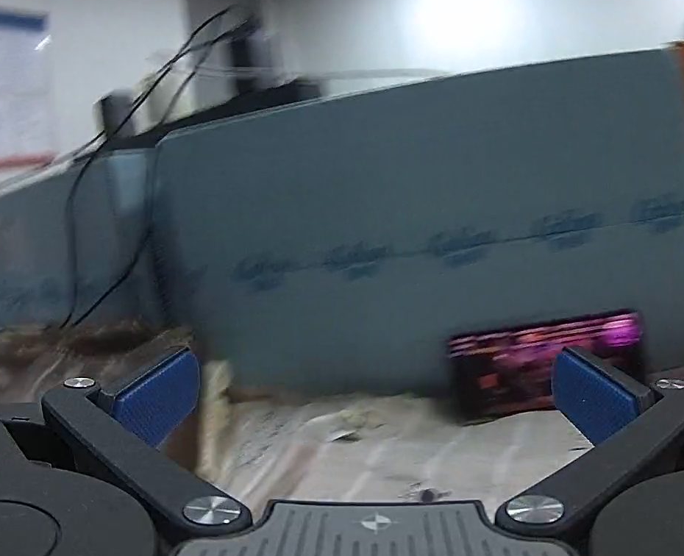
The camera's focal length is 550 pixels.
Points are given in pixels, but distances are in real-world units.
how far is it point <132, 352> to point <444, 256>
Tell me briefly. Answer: About 29.0 cm apart.
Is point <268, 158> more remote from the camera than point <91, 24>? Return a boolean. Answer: False
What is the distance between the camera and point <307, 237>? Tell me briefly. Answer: Estimated at 46.3 cm.
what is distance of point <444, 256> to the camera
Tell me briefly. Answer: Roughly 43.7 cm.
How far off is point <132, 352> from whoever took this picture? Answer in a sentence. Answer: Point <132, 352> sits about 47.5 cm away.
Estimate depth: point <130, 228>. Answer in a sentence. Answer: It's roughly 54.2 cm from the lens.
